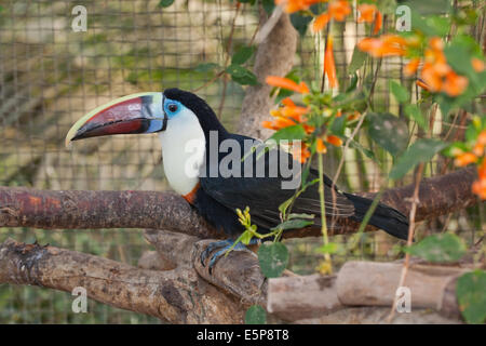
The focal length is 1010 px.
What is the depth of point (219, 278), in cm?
142.7
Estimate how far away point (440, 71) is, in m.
0.943
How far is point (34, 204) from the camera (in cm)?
150.0
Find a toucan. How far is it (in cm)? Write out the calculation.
Location: (215, 183)
Opposite edges: (92, 111), (406, 238)
Size in the image = √((406 - 92)² + (238 - 111)²) = 339 px
Actual size ≈ 52.0 cm
Distance = focal length × actual size / size in the image = 1010 × 52.0 / 339 = 154.9 cm
